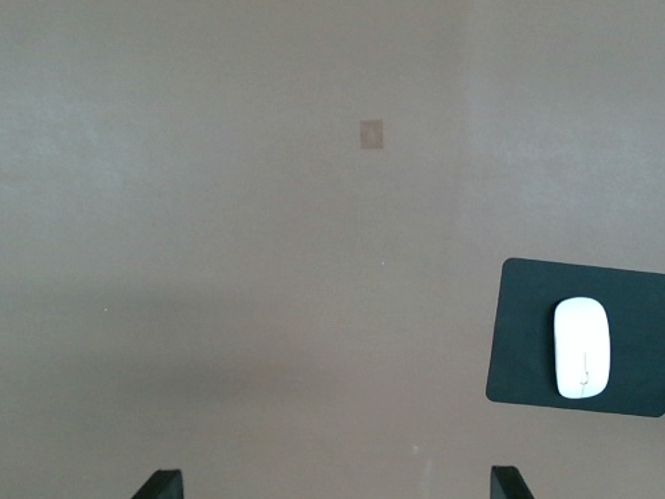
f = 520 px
From this vantage point, how far off is the square black mat at 523,344 (mm)? Tell me briefly.
About 554 mm.
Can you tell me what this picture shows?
A mostly bare, dull brownish surface is seen from above, with a white computer mouse on a dark pad at the right and two dark gripper tips at the bottom edge.
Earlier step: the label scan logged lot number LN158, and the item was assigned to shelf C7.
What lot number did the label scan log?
The label scan logged lot number LN158.
How far is the white mouse at 581,347 located from the square black mat at 523,344 (mm)? Tell me briefly.
It comes to 60 mm.
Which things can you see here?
I can see a white mouse, a dark mouse pad, a small brownish square mark on the surface, and two dark gripper tips.
Along the viewing direction, how far away is the white mouse at 581,347 (mm)? Tell me briefly.
Its depth is about 525 mm.
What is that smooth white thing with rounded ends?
It's a computer mouse.
